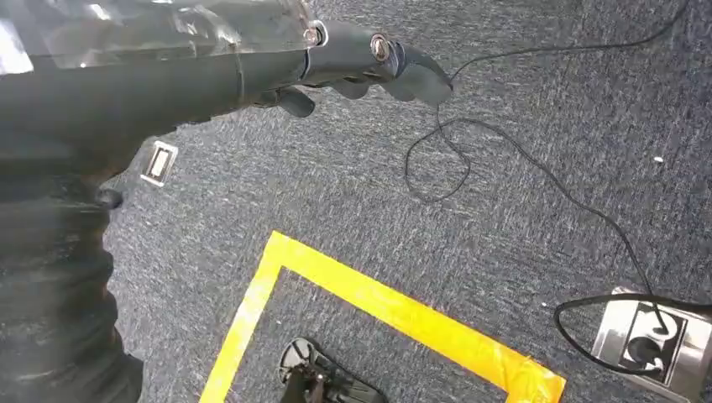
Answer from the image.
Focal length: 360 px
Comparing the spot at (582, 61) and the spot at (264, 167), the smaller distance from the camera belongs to the spot at (582, 61).
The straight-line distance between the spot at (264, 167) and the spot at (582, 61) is 24 in.
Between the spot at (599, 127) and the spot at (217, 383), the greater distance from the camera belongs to the spot at (217, 383).
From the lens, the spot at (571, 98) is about 22 in away.
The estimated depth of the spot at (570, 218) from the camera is 21 in.
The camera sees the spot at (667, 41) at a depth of 21 in.
